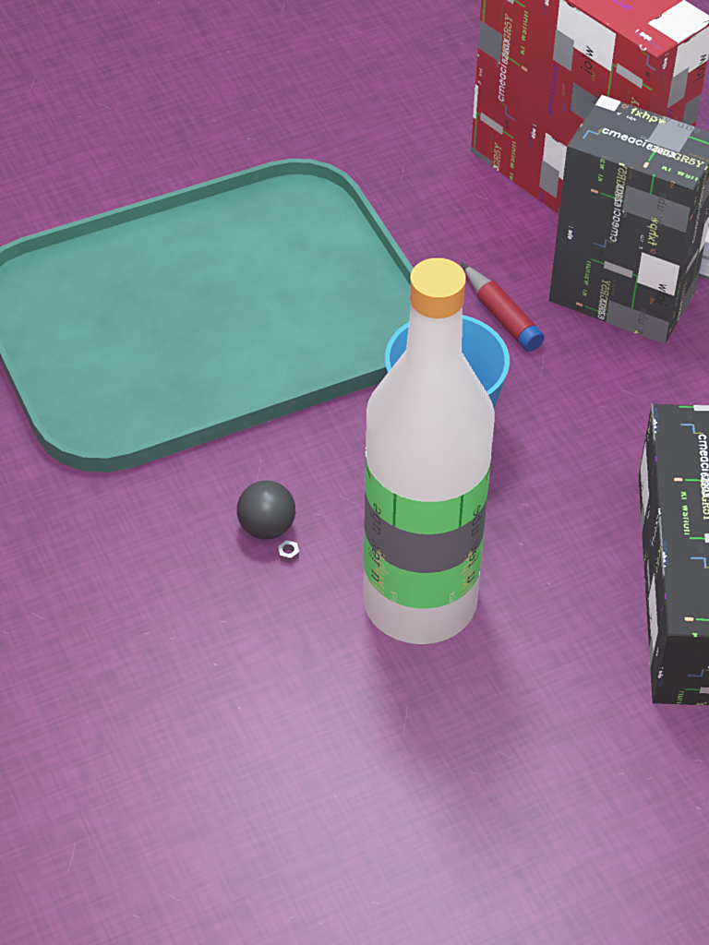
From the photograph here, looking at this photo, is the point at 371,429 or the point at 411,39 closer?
the point at 371,429

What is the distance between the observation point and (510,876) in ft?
4.059

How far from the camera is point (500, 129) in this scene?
159.3 centimetres

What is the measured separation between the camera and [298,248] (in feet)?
5.140

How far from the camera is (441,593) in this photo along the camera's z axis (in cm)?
130.2

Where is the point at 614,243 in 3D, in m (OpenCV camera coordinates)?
(0.184, -0.163, 1.462)

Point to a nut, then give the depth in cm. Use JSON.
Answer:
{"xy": [291, 547], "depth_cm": 138.7}

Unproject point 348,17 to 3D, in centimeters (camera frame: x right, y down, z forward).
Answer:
(-0.5, -38.5, 174.5)

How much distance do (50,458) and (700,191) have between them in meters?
0.486

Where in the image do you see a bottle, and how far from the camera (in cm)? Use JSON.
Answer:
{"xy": [426, 472], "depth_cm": 120.4}

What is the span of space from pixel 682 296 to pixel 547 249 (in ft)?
0.401

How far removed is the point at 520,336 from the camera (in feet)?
4.913

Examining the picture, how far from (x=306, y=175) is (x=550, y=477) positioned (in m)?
0.348

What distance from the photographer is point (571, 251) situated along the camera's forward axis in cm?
148.8

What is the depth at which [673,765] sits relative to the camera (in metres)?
1.286

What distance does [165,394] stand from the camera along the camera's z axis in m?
1.473

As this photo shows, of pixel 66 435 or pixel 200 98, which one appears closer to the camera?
pixel 66 435

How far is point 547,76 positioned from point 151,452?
404mm

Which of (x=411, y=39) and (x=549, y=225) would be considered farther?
(x=411, y=39)
